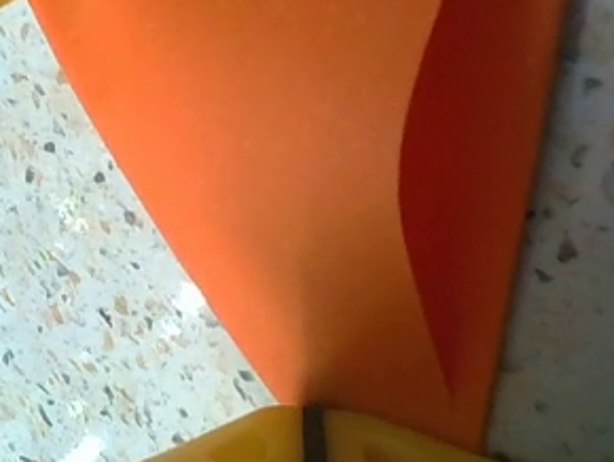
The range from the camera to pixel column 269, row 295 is 0.09 m.
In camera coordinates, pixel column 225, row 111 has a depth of 0.08 m.
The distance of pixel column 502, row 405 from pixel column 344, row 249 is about 0.02 m.
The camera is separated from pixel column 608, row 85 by 0.06 m.
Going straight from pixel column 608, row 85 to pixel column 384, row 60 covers 0.02 m.
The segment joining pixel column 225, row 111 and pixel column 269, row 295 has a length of 0.02 m.
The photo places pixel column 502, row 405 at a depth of 0.08 m.
